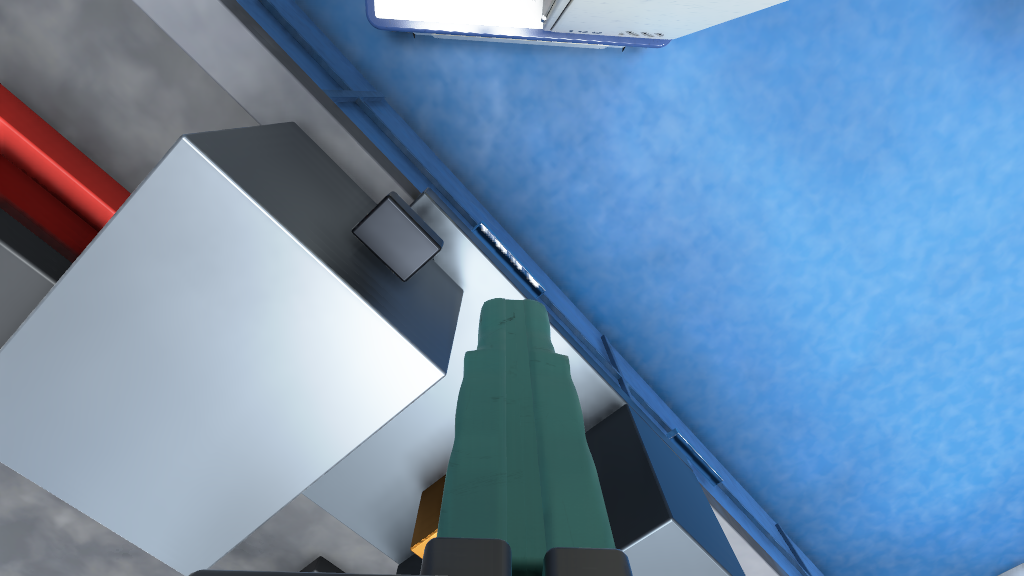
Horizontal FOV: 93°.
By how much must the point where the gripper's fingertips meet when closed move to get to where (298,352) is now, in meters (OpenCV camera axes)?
(-0.107, 0.021, 0.077)

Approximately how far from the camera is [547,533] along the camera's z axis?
7.6 cm

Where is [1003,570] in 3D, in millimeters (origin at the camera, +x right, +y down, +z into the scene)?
(1736, 998, 1724)

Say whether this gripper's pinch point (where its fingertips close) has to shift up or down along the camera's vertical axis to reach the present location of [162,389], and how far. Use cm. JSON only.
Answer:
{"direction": "down", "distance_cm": 4.1}

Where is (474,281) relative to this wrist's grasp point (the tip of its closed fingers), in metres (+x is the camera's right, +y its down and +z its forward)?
(-0.028, -0.016, 0.190)

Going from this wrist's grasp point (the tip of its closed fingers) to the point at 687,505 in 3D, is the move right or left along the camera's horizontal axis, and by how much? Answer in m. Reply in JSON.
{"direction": "right", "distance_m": 0.120}

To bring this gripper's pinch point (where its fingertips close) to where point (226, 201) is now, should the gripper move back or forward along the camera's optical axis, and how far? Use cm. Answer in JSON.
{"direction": "forward", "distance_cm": 4.9}

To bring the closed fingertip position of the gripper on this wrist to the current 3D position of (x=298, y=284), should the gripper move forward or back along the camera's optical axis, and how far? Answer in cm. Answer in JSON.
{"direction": "forward", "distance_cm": 6.4}

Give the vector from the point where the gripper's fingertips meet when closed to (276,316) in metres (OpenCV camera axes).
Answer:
(-0.115, 0.002, 0.069)

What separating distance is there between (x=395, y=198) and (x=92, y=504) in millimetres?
247

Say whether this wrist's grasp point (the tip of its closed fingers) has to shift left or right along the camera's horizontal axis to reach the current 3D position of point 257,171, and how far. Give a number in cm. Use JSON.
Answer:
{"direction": "left", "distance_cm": 12.3}

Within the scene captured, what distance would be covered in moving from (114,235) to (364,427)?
0.147m

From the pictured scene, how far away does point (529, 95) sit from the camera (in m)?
1.133

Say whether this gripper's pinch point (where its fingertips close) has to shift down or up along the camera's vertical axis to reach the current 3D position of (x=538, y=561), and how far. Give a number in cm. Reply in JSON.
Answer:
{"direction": "down", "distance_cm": 2.9}

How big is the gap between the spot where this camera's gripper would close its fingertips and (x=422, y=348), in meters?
0.095

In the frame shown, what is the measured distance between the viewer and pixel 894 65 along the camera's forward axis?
1121 mm

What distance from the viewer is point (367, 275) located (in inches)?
9.99

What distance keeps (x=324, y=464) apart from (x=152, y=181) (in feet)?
0.538

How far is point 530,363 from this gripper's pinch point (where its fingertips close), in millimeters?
45

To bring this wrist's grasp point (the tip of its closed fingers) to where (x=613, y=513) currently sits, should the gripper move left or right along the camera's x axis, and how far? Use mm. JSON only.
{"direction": "right", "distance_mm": 67}
